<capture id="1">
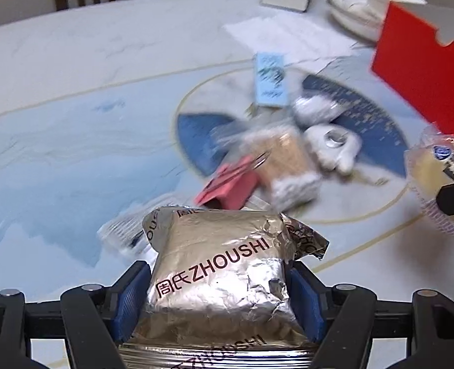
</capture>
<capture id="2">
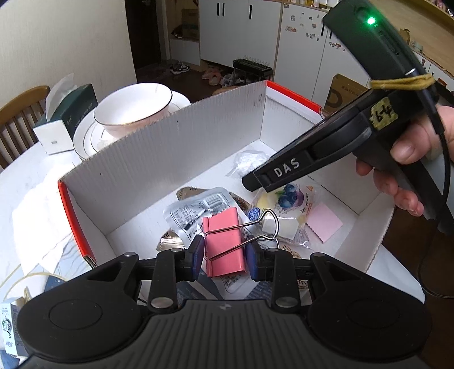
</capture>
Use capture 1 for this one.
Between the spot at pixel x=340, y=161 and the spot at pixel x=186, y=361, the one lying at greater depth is the spot at pixel x=340, y=161.
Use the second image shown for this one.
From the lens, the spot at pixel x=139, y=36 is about 209.4cm away.
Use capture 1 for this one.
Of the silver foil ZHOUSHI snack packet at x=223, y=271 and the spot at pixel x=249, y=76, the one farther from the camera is the spot at pixel x=249, y=76.
